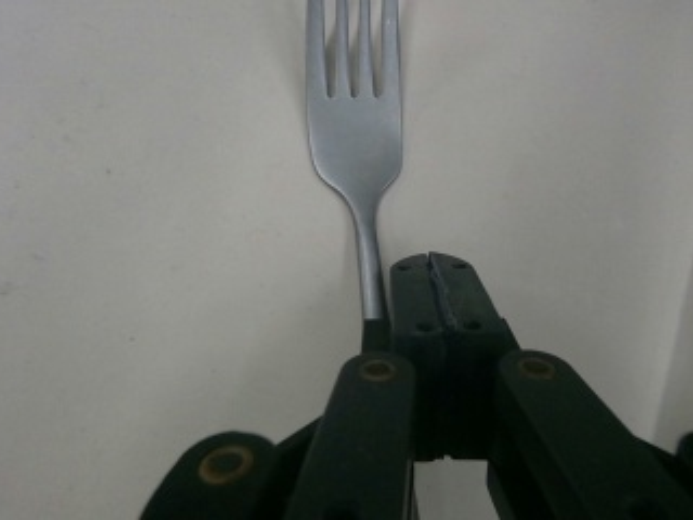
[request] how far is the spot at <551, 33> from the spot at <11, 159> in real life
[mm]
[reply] 144
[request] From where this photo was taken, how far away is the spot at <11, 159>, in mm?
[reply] 113
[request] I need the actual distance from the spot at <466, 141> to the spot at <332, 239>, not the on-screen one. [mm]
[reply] 46
